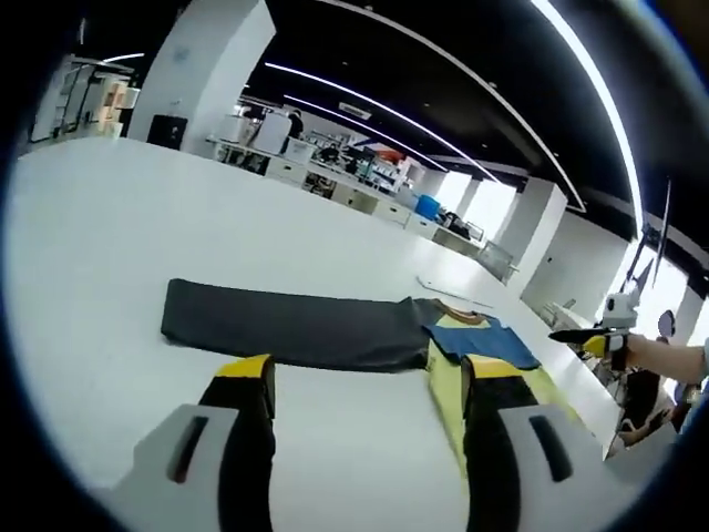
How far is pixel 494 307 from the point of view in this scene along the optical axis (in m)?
0.628

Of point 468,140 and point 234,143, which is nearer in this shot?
point 234,143

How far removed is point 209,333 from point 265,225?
0.345 meters

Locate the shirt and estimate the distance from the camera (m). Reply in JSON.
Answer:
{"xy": [443, 338], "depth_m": 0.341}

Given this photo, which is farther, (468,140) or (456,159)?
(456,159)

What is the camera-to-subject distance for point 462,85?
2419 mm

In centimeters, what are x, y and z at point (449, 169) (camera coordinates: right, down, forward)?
(220.4, -242.5, 555.7)

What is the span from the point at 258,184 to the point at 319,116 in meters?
5.560

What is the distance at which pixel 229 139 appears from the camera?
1741mm

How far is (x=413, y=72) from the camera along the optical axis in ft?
8.580

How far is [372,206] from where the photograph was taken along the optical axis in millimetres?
2448

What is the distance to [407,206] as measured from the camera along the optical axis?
9.501 ft

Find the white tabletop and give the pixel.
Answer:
[100, 244]

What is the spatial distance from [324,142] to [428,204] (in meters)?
4.068

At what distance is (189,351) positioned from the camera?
148 millimetres

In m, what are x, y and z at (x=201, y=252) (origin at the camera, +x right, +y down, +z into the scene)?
(-0.241, -0.013, 0.280)

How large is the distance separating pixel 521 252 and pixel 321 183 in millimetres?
4204

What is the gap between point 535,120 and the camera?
6.974 feet

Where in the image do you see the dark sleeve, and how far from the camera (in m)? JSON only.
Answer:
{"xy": [288, 329], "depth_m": 0.240}

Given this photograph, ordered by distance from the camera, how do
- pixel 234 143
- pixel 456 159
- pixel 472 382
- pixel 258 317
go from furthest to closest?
pixel 456 159 → pixel 234 143 → pixel 258 317 → pixel 472 382
